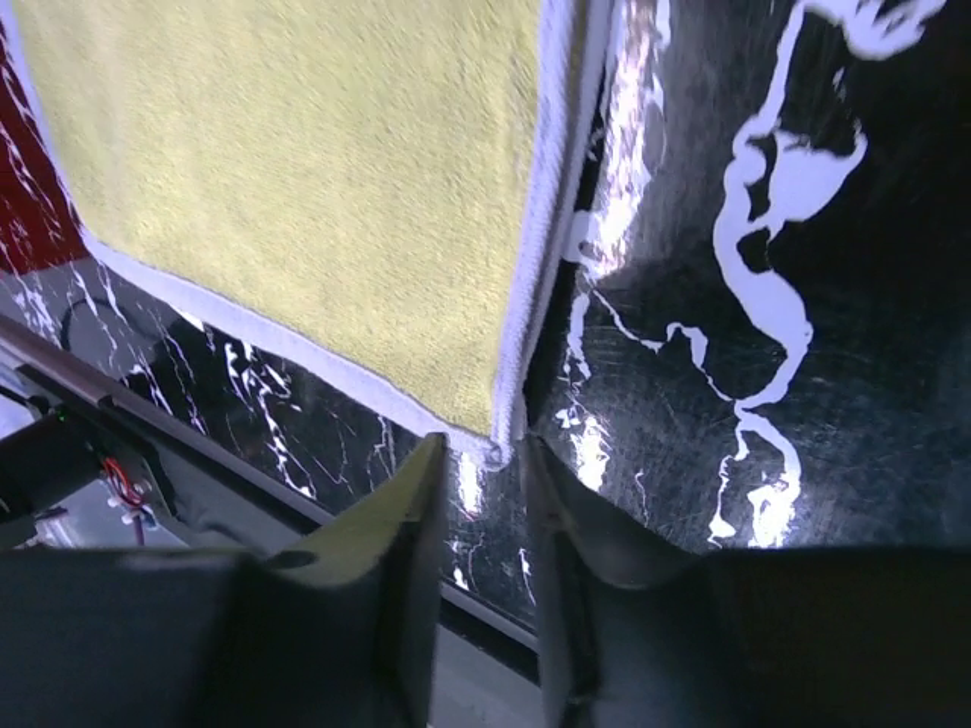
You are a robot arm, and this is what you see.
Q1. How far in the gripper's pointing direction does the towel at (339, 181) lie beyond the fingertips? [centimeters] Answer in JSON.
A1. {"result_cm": 7.5}

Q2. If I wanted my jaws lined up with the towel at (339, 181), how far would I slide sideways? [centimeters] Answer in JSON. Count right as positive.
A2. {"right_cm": -4.3}

